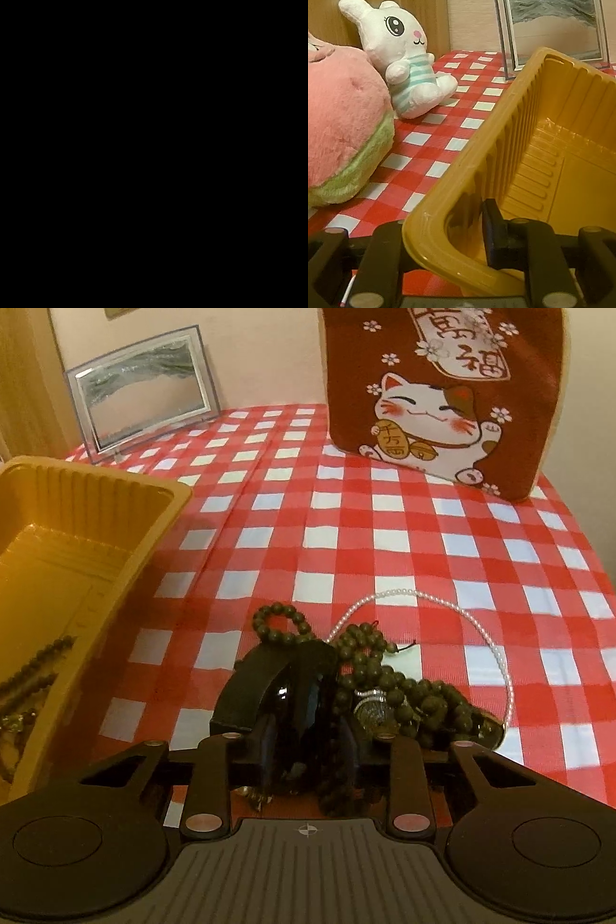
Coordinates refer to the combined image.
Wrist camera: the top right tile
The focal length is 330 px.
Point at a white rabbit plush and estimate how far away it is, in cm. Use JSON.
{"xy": [406, 59], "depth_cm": 41.6}
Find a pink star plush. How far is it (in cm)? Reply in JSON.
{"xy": [309, 112], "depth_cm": 24.0}
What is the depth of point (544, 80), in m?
0.320
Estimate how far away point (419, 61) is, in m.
0.430
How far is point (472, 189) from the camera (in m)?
0.151
